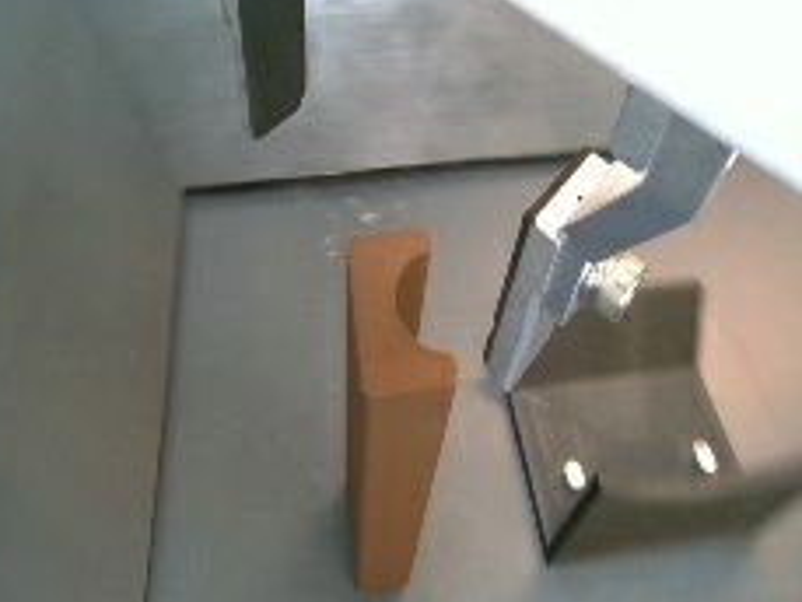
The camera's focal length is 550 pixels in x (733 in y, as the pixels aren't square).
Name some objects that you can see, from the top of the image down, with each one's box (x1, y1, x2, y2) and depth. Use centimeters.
- orange wooden block: [347, 228, 455, 592], 16.1 cm
- black metal bracket: [508, 284, 802, 560], 31.2 cm

